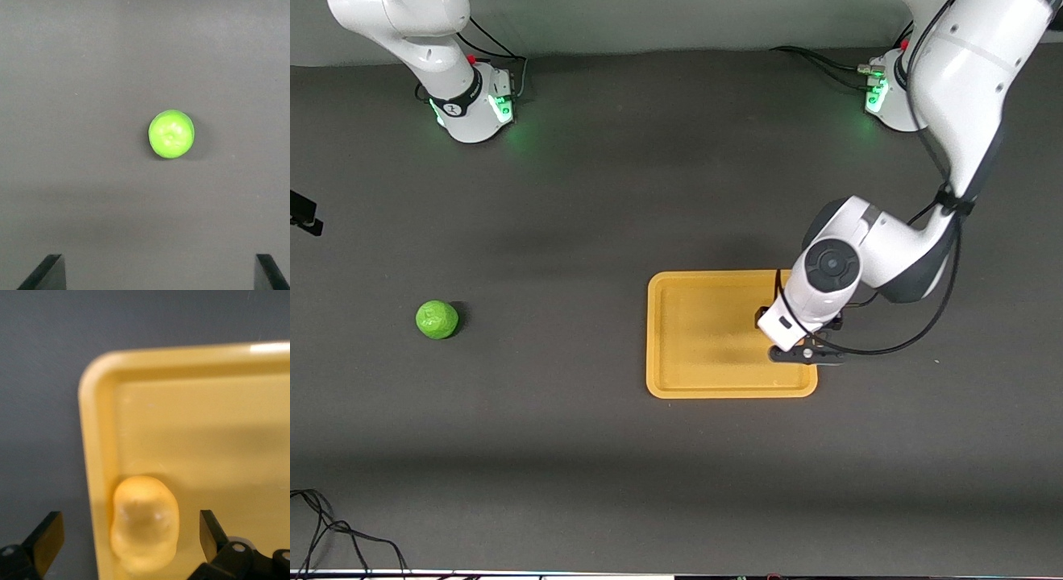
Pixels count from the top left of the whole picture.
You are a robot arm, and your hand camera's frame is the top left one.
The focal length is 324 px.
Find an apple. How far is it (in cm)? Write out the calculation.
Pixel: (172, 132)
Edge pixels: (171, 109), (171, 158)
Apparent size = 158 - 109 = 49 px
Physical size ~ 7.8 cm
Distance = focal length * physical size / apparent size = 324 * 7.8 / 49 = 51.6 cm
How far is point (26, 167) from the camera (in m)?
0.582
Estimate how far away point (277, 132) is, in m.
0.561
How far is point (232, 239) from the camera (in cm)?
60.0
